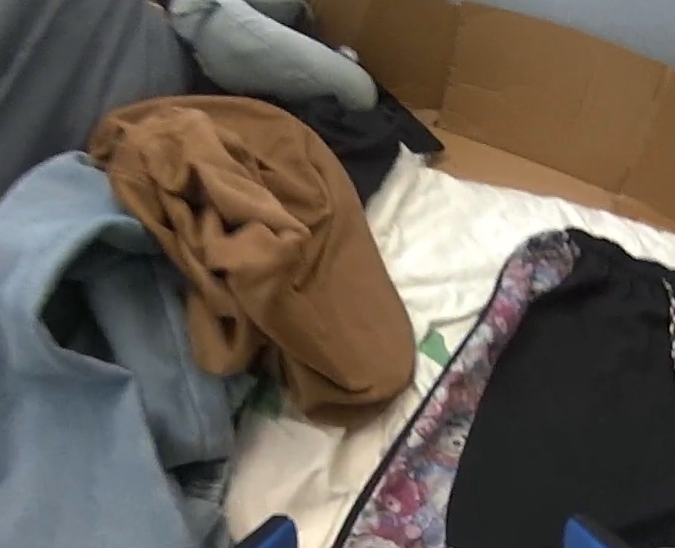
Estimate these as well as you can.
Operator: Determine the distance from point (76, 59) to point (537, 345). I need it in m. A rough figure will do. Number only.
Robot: 0.52
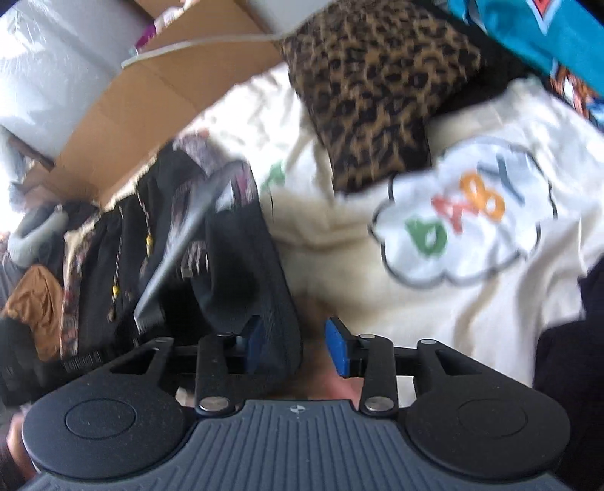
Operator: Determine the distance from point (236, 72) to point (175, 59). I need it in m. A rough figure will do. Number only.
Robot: 0.13
